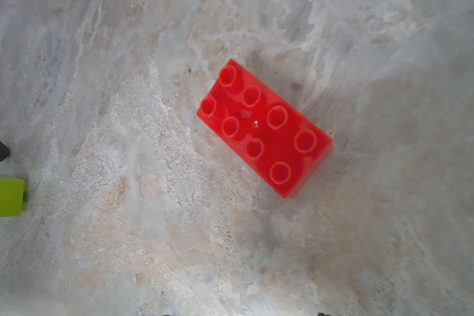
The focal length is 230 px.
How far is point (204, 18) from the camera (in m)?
0.144
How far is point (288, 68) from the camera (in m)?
0.124
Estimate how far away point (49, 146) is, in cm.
20.6
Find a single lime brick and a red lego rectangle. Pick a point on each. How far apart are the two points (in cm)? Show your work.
Single lime brick: pixel (1, 195), depth ≈ 20.2 cm
Red lego rectangle: pixel (264, 127), depth ≈ 11.0 cm
Offset in the image plane ≈ 22.2 cm
Depth offset = 20.2 - 11.0 = 9.2 cm
Straight-line distance = √(offset in the image plane² + depth offset²) = √(22.2² + 9.2²) = 24.0 cm
